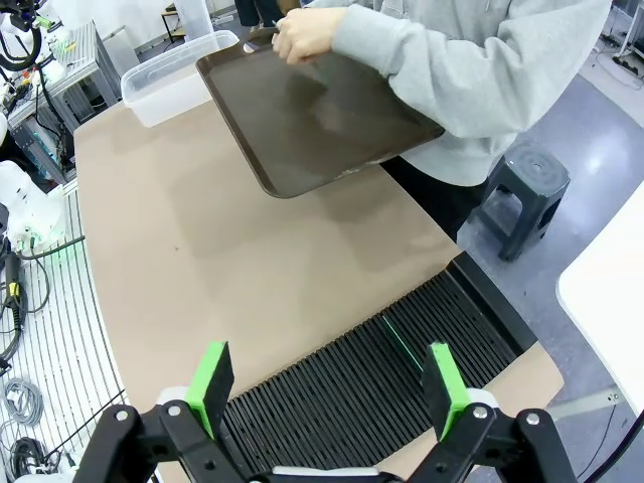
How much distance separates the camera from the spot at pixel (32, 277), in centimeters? 78.5 cm
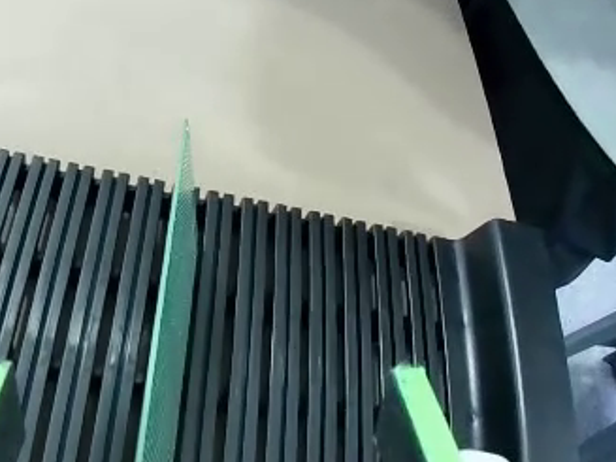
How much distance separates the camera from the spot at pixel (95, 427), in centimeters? 23.2 cm
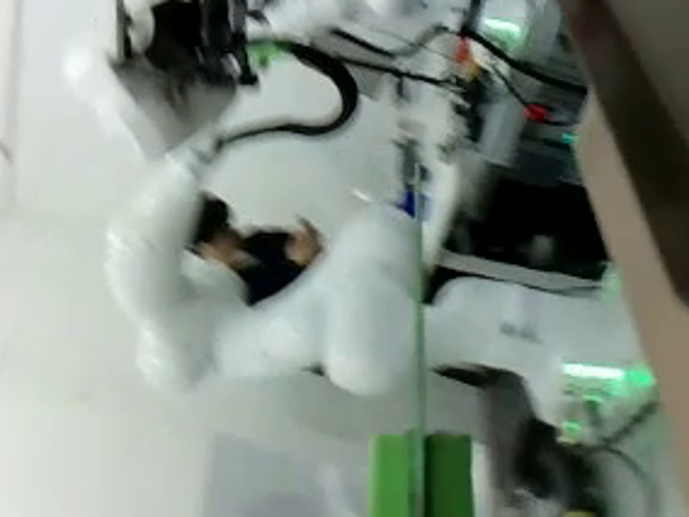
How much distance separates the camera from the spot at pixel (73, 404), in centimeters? 311.9 cm
